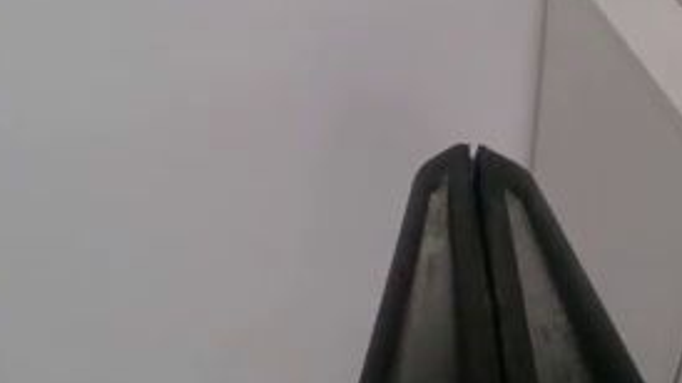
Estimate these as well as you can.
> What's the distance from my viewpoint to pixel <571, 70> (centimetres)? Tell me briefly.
Roughly 57 centimeters from the viewpoint.
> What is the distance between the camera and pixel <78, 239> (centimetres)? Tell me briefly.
71 centimeters.
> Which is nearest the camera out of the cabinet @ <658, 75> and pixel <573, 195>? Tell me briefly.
The cabinet @ <658, 75>, it seems.
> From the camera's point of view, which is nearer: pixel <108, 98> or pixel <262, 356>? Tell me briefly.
Pixel <108, 98>, by the look of it.
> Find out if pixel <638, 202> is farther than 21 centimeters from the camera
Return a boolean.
true
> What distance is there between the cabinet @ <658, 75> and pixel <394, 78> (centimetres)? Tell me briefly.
Roughly 27 centimeters in a straight line.
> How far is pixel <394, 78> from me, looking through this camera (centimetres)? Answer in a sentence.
I'd estimate 66 centimeters.
